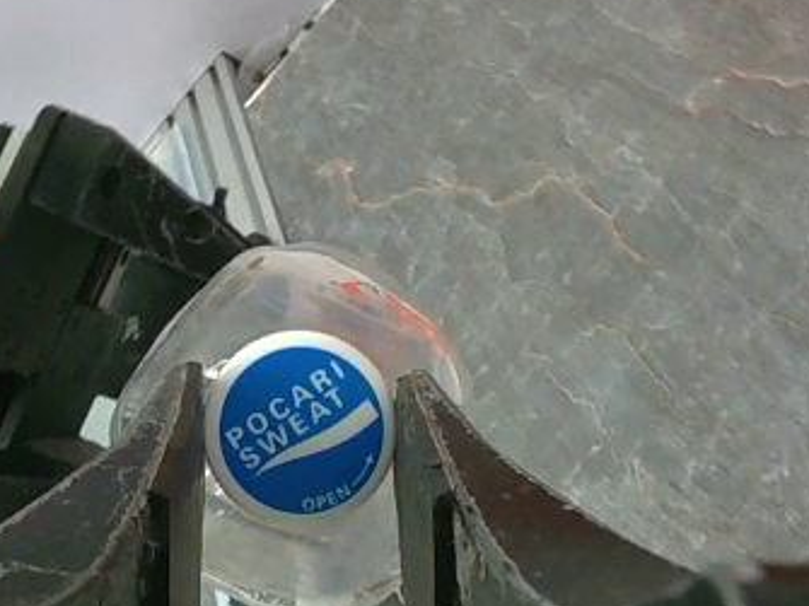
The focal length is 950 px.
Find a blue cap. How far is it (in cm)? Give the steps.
Pixel: (298, 428)
Opposite edges: (299, 331), (299, 517)
Span in pixels = 517 − 331 = 186 px
True span ≈ 2.7 cm
Distance = focal length × true span ÷ span in pixels = 950 × 2.7 ÷ 186 = 13.8 cm
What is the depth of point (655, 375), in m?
0.399
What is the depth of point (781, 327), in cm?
36.7
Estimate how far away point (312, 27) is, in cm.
70.2
